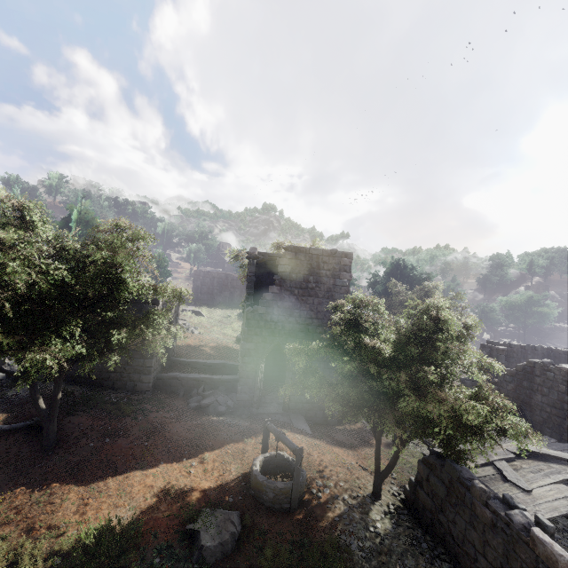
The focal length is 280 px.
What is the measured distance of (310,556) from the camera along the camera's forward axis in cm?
814

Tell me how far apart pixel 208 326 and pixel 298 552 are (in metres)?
28.6

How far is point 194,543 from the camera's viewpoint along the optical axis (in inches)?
301

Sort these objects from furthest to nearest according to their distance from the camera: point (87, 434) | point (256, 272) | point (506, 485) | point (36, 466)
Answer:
point (256, 272), point (87, 434), point (506, 485), point (36, 466)

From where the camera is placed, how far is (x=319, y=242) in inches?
936

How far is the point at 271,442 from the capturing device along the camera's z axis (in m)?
12.6

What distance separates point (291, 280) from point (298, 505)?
10.4 metres

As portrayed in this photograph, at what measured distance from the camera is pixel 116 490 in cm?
874

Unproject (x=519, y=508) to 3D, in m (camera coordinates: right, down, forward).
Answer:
(5.82, 5.55, 7.01)

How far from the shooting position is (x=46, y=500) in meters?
8.04

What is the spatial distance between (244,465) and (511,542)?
8.17 meters

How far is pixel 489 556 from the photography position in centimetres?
719

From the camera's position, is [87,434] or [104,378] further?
[104,378]

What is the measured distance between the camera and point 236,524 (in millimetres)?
8148

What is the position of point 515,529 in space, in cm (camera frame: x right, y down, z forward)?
(541, 574, 664)

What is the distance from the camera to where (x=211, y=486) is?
31.6ft

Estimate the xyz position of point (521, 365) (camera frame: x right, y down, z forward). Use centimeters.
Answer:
(1386, 474, 1658)

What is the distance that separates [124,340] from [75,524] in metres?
5.19

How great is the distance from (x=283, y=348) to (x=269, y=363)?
6138 mm

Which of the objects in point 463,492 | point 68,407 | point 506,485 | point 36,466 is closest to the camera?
point 463,492

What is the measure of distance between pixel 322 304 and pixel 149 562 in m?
12.6

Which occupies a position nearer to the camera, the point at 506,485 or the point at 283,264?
the point at 506,485

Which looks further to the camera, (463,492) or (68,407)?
(68,407)
